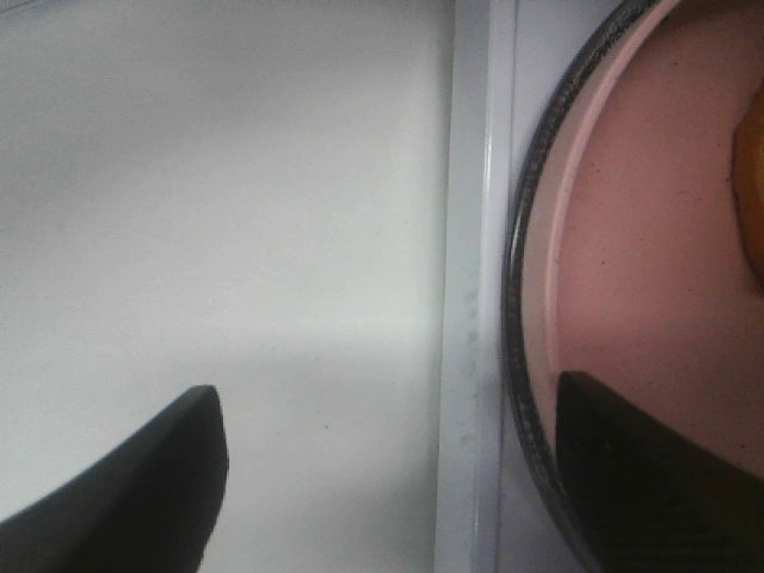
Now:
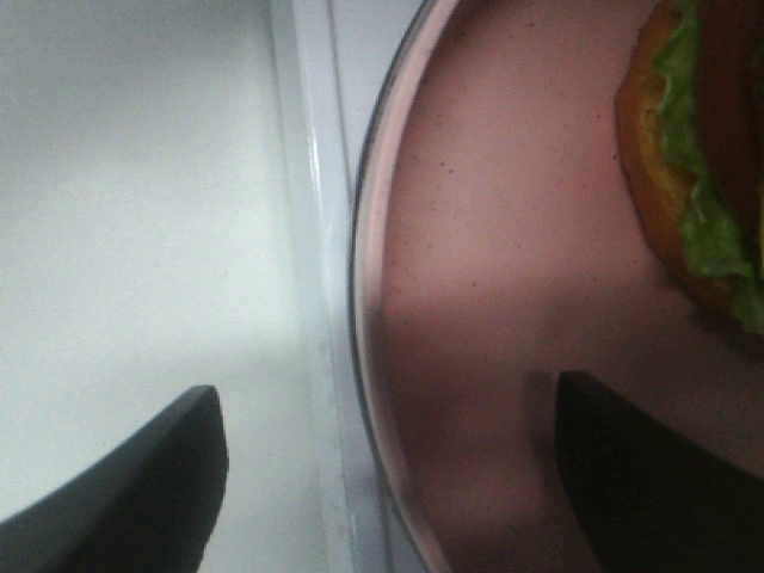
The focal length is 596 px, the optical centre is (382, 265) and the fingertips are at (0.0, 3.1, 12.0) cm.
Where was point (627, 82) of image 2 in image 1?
[747, 120]
